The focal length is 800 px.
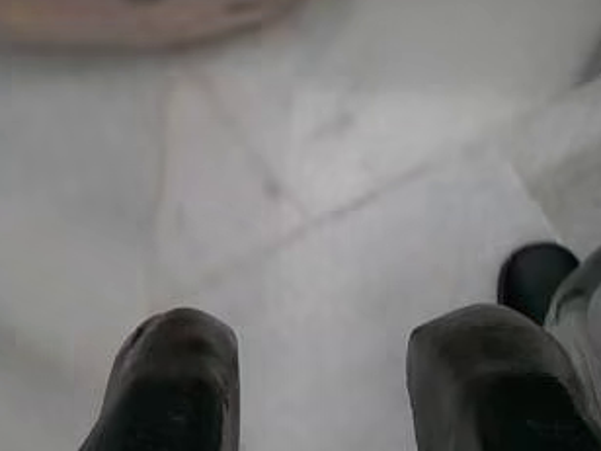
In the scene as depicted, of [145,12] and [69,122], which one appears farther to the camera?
[69,122]

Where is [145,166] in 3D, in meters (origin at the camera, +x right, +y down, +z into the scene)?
(-0.127, -0.047, 0.649)

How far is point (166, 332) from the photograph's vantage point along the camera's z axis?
0.276 ft

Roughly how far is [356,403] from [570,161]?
247 mm

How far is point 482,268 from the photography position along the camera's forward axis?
0.613 metres

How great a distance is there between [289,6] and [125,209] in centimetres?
20.6

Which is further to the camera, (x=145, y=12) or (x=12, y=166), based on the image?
(x=12, y=166)

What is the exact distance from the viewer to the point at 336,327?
622mm

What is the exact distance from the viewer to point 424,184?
0.622 metres

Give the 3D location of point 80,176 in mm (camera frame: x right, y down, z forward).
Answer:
(-183, -40, 655)

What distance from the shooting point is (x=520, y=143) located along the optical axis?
2.025ft

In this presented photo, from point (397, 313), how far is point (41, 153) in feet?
1.055

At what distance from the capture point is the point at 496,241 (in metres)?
0.614

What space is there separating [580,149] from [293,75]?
22.7cm

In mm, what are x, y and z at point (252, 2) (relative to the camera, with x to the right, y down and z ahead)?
(-34, -155, 570)

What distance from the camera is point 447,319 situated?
97 millimetres

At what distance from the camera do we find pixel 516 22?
0.624 m

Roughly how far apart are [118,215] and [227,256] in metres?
0.098

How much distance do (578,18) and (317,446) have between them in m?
0.384

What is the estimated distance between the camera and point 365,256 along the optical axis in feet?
2.046
